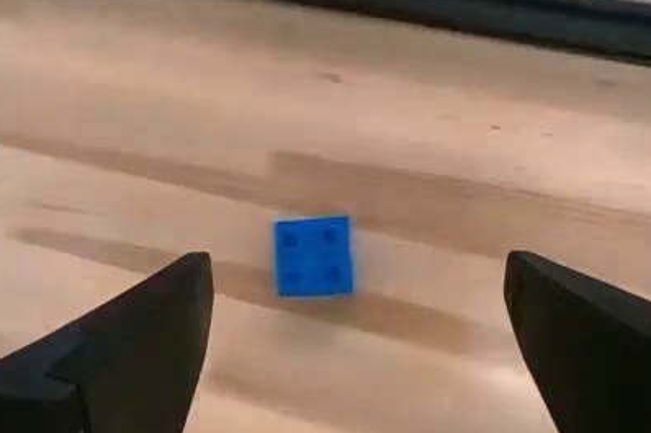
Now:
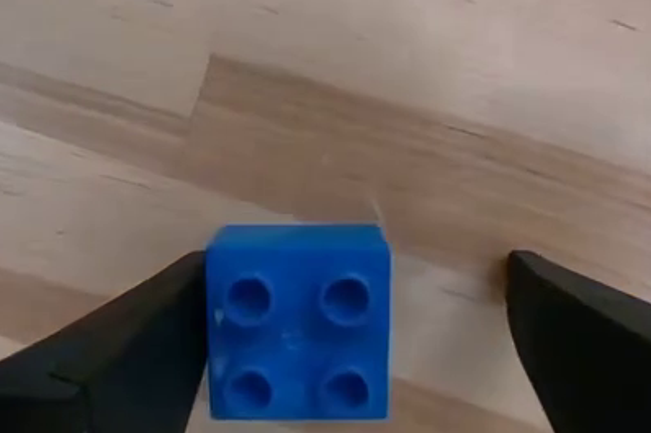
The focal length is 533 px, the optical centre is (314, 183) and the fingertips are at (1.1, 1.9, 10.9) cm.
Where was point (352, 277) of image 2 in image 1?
[332, 227]
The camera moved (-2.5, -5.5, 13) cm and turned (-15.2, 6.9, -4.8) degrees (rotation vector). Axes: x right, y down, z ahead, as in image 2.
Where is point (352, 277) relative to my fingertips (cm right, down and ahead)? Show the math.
In image 1: (332, 227)
Lens distortion: small
With the camera's turn undone = (332, 227) rotated by (15.2, -6.9, 4.8) degrees = (269, 83)
Parallax in y = 83 - 277 = -194 px
Pixels from centre = 83 - 183 = -100 px
Depth = (focal length × move down - pixels from centre × move ahead) / parallax = (533 × (-5.5) - (-100) × 13) / (-194) = (-2931.5 - (-1300)) / (-194) = -1631.5 / (-194) = 8.4 cm
Right of the camera = (x - centre x) × depth / focal length = (352 - 314) × 8.4 / 533 = 0.6 cm
Down from the camera = (y - centre y) × depth / focal length = (277 - 183) × 8.4 / 533 = 1.5 cm
Offset = (right, down, depth) - fingertips = (0.6, 1.5, 8.4) - (1.1, 1.9, 10.9) = (-0.5, -0.4, -2.5) cm
Between the fingers? maybe
